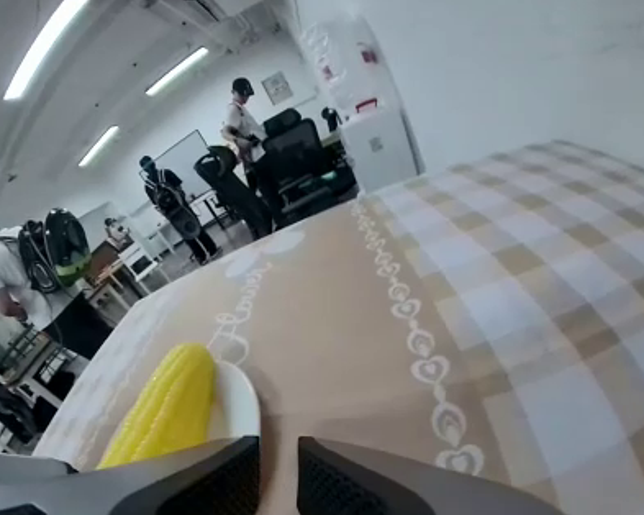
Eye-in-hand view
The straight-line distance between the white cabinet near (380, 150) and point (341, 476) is 51 inches.
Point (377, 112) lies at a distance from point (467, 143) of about 22 inches.
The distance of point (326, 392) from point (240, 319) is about 5 inches.
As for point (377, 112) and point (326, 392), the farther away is point (377, 112).
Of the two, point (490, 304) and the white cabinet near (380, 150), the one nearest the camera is point (490, 304).
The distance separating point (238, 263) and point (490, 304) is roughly 13 inches.
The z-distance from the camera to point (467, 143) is 27 inches.
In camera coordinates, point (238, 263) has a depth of 14 inches.
